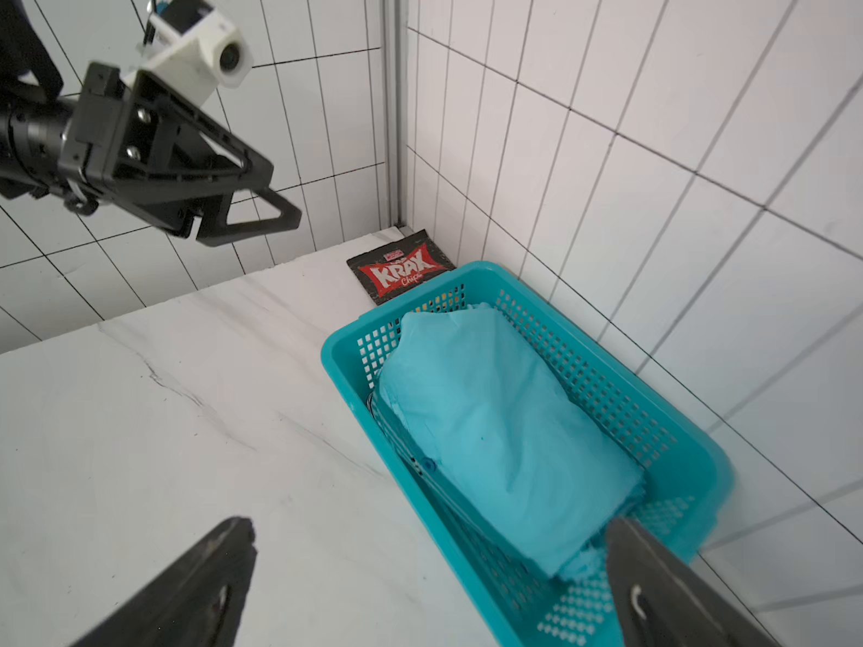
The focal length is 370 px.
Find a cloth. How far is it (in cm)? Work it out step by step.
Position in the image: (467, 385)
Opposite edges: (445, 476), (555, 378)
Size in the image = sqrt((555 - 445)^2 + (476 - 378)^2) = 147 px
Actual size ≈ 15.6 cm
Distance from the camera = focal length * actual size / size in the image = 370 * 15.6 / 147 = 39.3 cm
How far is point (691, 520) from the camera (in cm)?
30.0
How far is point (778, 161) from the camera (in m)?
0.25
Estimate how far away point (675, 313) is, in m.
0.35
